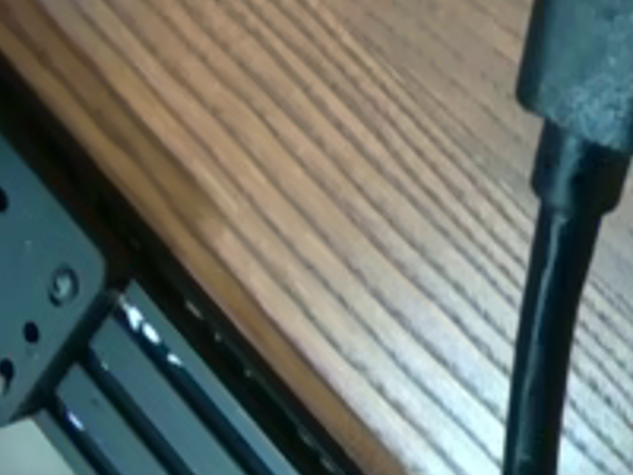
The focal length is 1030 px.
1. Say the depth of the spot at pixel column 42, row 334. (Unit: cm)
29.7 centimetres.
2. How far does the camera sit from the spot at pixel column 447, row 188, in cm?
25.3 centimetres.
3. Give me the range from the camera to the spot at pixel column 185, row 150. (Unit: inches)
11.7 inches.
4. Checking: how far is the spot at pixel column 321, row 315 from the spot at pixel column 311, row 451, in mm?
36 millimetres.
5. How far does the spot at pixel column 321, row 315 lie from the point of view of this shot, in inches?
11.0 inches.
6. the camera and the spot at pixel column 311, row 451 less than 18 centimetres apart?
No.
